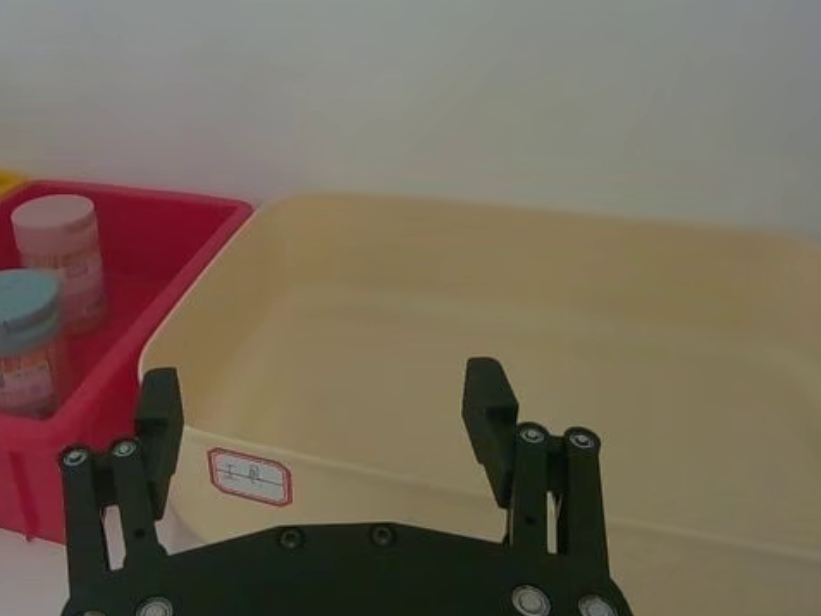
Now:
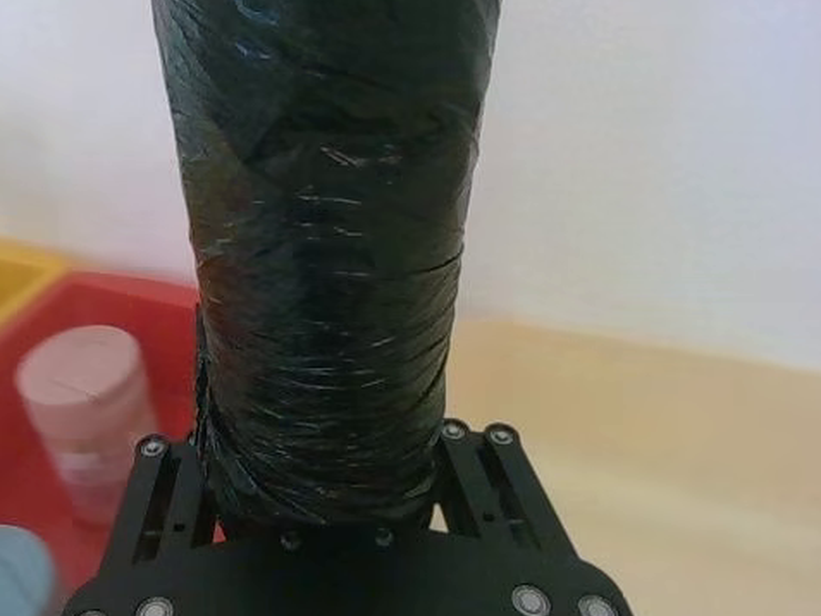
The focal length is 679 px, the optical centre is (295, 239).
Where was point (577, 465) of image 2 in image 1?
[384, 293]
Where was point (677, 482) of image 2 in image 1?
[443, 297]
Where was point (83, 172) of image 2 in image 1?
[44, 107]
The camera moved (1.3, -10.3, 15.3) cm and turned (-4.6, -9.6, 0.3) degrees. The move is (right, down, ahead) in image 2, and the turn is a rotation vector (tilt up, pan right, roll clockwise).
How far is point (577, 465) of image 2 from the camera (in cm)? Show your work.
Same point in image 1: (384, 293)
Lens distortion: small
Without the rotation = (384, 293) rotated by (4.6, 9.6, -0.3) degrees = (503, 238)
Shift in y = 238 - 465 = -227 px
Pixels from centre = 238 - 239 = -1 px
Depth = (focal length * move down - pixels from centre * move ahead) / shift = (679 * (-10.3) - (-1) * 15.3) / (-227) = (-6993.7 - (-15.3)) / (-227) = -6978.4 / (-227) = 30.7 cm
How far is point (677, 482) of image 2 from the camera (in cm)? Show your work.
Same point in image 1: (443, 297)
Lens distortion: small
Without the rotation = (443, 297) rotated by (4.6, 9.6, -0.3) degrees = (567, 243)
Shift in y = 243 - 482 = -239 px
Pixels from centre = 243 - 239 = 4 px
Depth = (focal length * move down - pixels from centre * move ahead) / shift = (679 * (-10.3) - 4 * 15.3) / (-239) = (-6993.7 - 61.2) / (-239) = -7054.9 / (-239) = 29.5 cm
